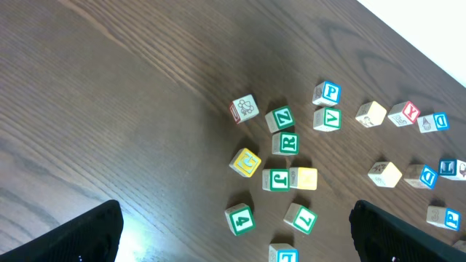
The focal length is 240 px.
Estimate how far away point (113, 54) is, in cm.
33.6
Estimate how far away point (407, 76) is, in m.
0.452
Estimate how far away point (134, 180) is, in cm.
31.6
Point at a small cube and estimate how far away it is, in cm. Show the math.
Position in the image: (238, 214)
Edge pixels: (235, 205), (244, 232)
Size in pixels = √((244 − 235)² + (232 − 205)²) = 28 px
Actual size ≈ 3.6 cm
Distance = focal length × actual size ÷ size in pixels = 240 × 3.6 ÷ 28 = 30.9 cm
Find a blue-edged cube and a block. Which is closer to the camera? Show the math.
Blue-edged cube: at (328, 91), depth ≈ 37.0 cm
Block: at (245, 163), depth ≈ 32.2 cm
Compare the depths: 32.2 < 37.0
Answer: block
